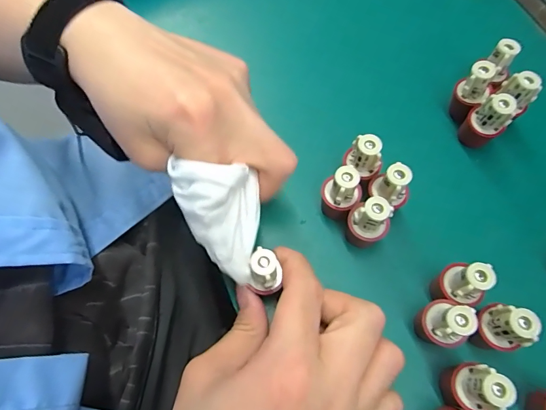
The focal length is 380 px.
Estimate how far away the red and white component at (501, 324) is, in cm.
19.8
